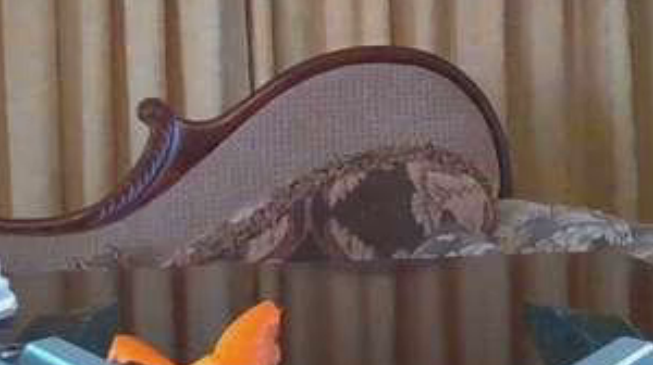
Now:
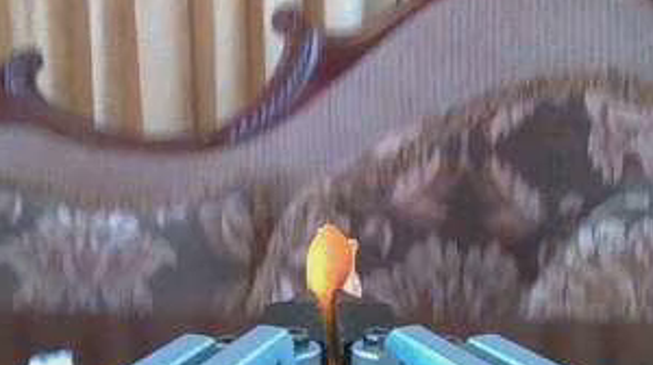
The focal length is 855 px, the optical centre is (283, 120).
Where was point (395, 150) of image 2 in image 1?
[248, 218]
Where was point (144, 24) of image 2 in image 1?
[16, 125]
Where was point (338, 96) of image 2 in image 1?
[198, 177]
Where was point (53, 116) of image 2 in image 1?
out of view
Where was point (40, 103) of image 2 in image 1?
out of view
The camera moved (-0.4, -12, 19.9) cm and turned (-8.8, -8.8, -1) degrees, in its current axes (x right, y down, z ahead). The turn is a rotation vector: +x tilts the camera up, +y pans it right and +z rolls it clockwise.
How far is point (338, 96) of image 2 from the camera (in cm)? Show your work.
Match in image 1: (198, 177)
Lens distortion: small
With the camera's turn undone = (198, 177) rotated by (8.8, 8.8, 1) degrees = (330, 45)
Disparity in y = 45 - 96 = -51 px
Pixels from centre = 45 - 120 = -75 px
Depth = (focal length * move down - pixels from centre * move ahead) / disparity = (855 * (-12) - (-75) * 19.9) / (-51) = (-10260 - (-1492.5)) / (-51) = -8767.5 / (-51) = 171.9 cm
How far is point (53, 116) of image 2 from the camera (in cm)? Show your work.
Match in image 1: out of view, so can't triangulate
Depth ~ 179.3 cm
